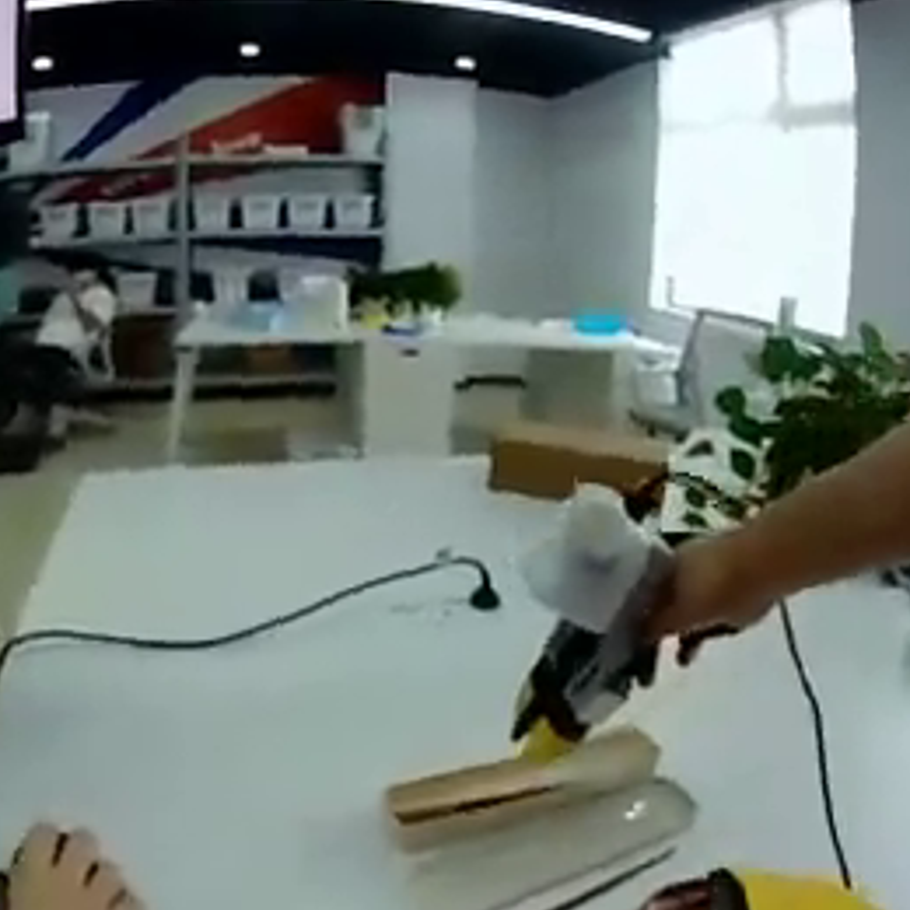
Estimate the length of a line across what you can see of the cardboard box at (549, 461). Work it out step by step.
True span ≈ 27.5 cm
Edge pixels: (490, 455), (653, 472)
Span in pixels = √((653 − 490)² + (472 − 455)²) = 164 px
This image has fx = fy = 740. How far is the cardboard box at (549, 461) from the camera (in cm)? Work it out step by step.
Depth = focal length × true span / span in pixels = 740 × 27.5 / 164 = 124.1 cm
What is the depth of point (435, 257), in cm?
581.8
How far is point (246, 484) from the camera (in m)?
1.235
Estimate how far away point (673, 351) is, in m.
3.628
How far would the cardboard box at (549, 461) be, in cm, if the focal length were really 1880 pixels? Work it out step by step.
Depth = focal length × true span / span in pixels = 1880 × 27.5 / 164 = 315.2 cm
